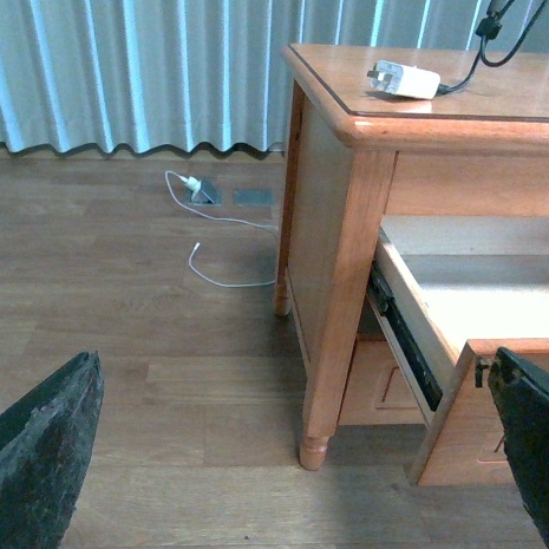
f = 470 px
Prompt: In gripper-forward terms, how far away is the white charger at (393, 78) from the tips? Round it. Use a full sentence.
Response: Moving straight along its axis, the tool tip reaches the level of the white charger at (393, 78) after 0.35 m.

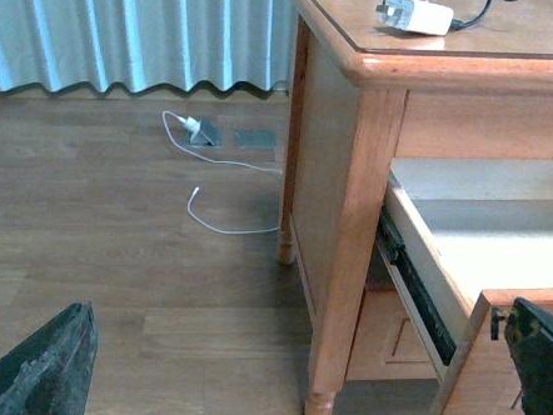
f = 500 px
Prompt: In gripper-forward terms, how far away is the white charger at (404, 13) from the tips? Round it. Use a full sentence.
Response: Moving straight along its axis, the tool tip reaches the level of the white charger at (404, 13) after 0.35 m.

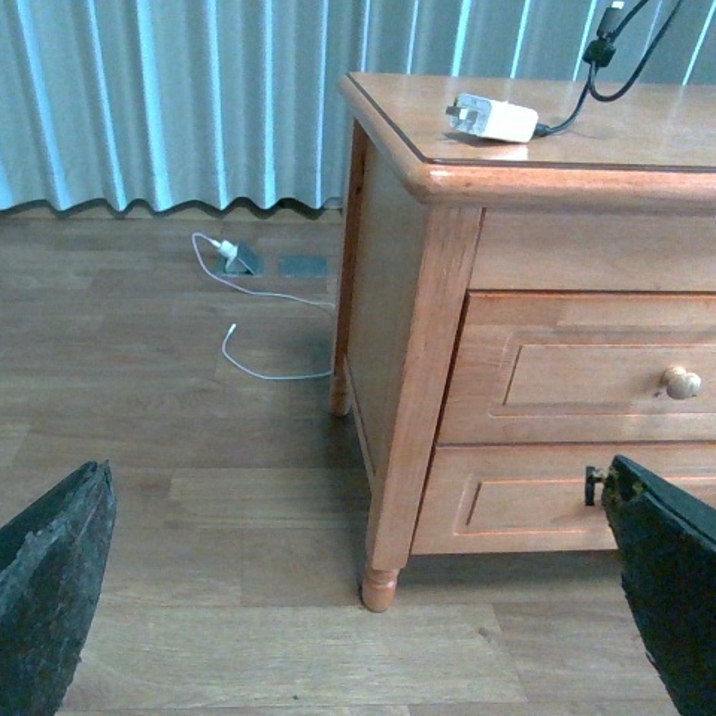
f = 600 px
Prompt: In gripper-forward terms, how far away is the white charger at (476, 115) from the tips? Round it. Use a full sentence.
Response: Moving straight along its axis, the tool tip reaches the level of the white charger at (476, 115) after 0.35 m.

